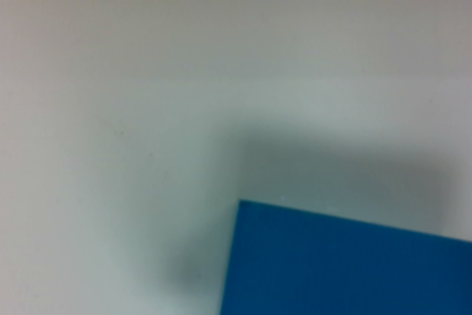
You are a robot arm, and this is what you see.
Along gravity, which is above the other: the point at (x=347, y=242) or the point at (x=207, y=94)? The point at (x=347, y=242) is higher.
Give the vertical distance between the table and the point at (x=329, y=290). It's 0.031 m up.
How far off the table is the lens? It's 0.176 m up.
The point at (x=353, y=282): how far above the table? Its height is 0.031 m.
